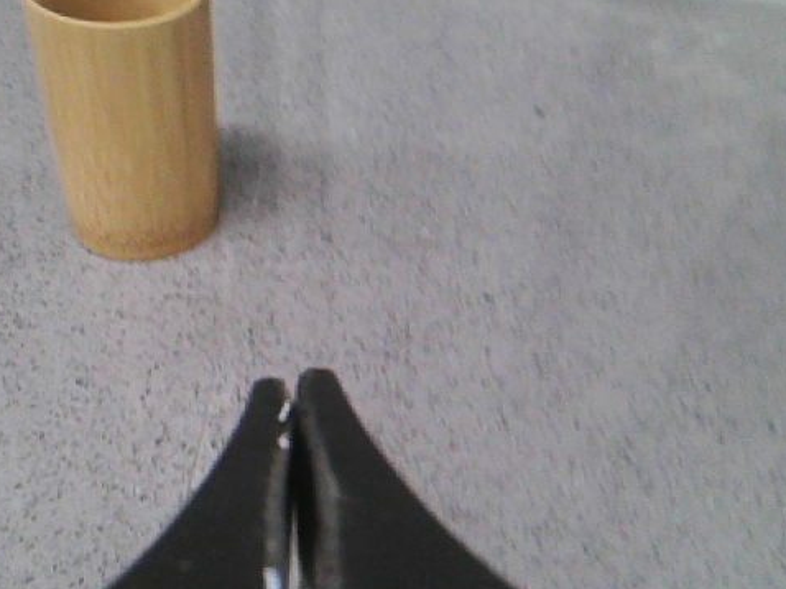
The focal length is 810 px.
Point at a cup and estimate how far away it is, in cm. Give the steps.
Position in the image: (117, 10)
Edges: (46, 116), (213, 80)
Size in pixels = sqrt((213 - 46)**2 + (116 - 80)**2) = 171 px
Real size ~ 7.5 cm
Depth = focal length * real size / size in pixels = 810 * 7.5 / 171 = 35.5 cm
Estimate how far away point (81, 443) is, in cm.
32.2
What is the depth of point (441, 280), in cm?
40.0
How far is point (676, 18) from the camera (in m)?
0.624
